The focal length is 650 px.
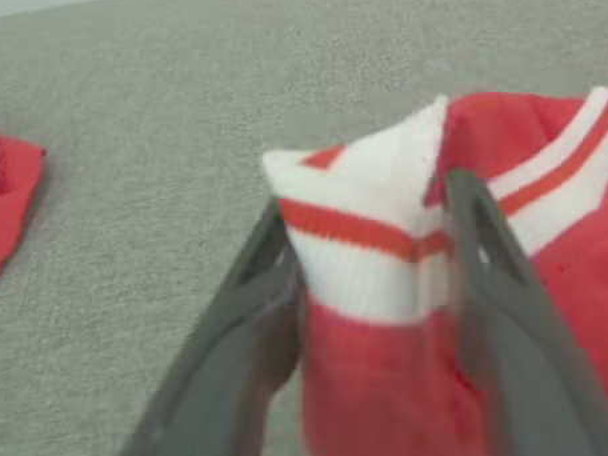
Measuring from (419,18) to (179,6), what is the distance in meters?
0.143

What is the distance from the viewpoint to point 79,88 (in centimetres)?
30.1

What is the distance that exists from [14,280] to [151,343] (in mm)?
58

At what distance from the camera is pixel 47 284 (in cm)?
21.6

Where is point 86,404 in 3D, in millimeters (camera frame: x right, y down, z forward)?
(-58, 48, 185)

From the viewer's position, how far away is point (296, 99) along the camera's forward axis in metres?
0.263

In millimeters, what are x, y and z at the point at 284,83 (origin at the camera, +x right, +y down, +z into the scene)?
(-7, -62, 273)

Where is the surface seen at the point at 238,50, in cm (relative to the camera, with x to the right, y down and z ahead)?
(-3.0, -8.4, 30.2)

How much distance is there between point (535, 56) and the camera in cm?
25.8

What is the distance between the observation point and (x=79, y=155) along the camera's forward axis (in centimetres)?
26.3

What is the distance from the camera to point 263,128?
253 millimetres

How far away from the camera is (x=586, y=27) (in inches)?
10.57

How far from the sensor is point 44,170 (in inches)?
10.19

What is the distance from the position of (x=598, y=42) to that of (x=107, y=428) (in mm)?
234

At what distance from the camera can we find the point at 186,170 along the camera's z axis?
0.796ft
